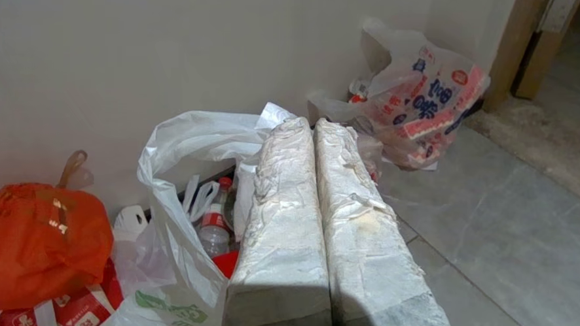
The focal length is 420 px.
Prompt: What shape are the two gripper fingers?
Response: They are long and straight, like narrow bars with blunt ends.

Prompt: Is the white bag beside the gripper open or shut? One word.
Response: Open

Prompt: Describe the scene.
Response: Several plastic bags sit on a grey tiled floor against a pale wall. There is an orange-red bag on the left, a white bag with a plastic bottle in it near the middle, and a printed bag on the right. Two gripper fingers wrapped in worn white material reach in from the bottom.

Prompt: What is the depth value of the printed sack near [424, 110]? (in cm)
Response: It's 95.6 cm away.

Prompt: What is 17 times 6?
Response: It's 102.

